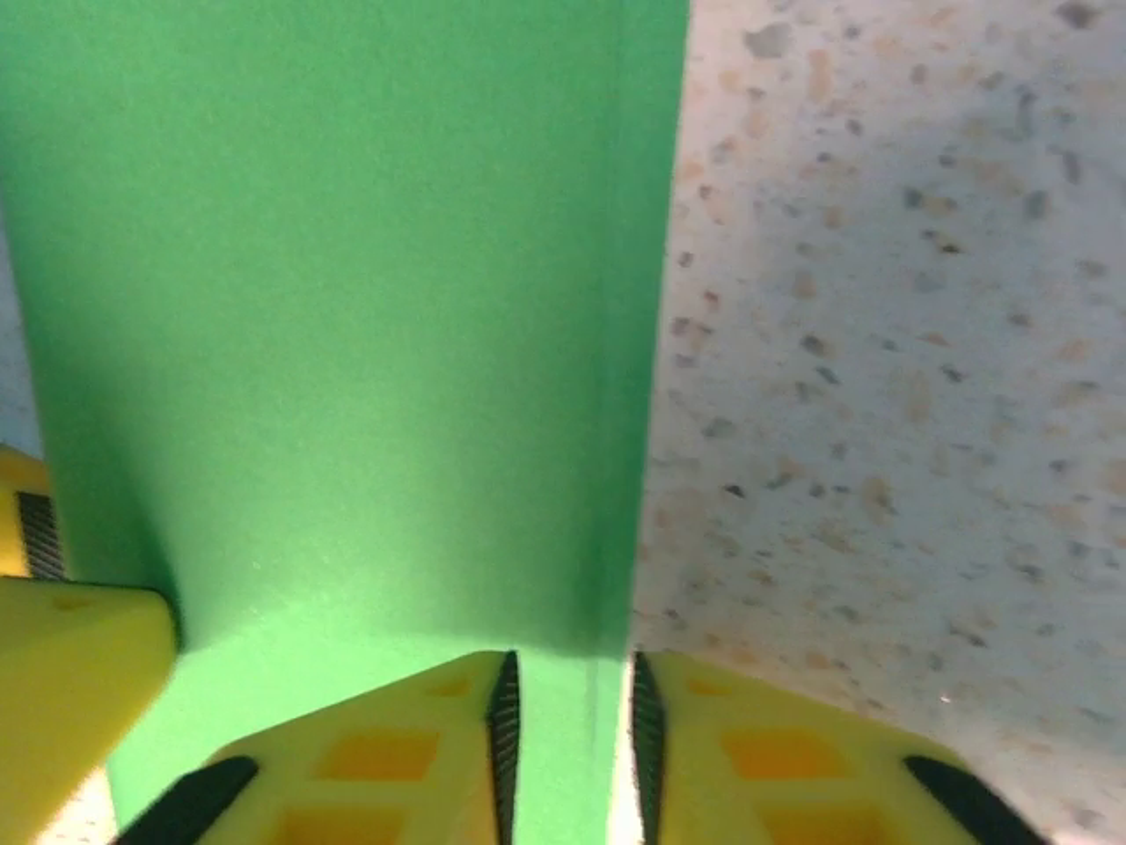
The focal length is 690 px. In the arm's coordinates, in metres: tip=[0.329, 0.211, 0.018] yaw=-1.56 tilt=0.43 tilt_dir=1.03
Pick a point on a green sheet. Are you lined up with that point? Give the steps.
Green sheet: at (338, 242)
Going straight down, the gripper lands at: (595, 654)
Offset right in the image ≈ -0.033 m
Offset up in the image ≈ 0.059 m
Image right, in the arm's axes = (cos(yaw), sin(yaw)) = (cos(-1.56), sin(-1.56)) = (0.011, -1.000)
Image up, in the arm's axes = (-sin(yaw), cos(yaw)) = (1.000, 0.011)
Move = offset right · image right + offset up · image up = -0.033 · (0.011, -1.000) + 0.059 · (1.000, 0.011) = (0.059, 0.034) m
Target = tip + move = (0.329, 0.211) + (0.059, 0.034) = (0.388, 0.245) m
Distance to move = √(0.059² + 0.034²) = 0.068 m
Lined up (within 0.02 m)? 0.068 ≥ 0.02, so no
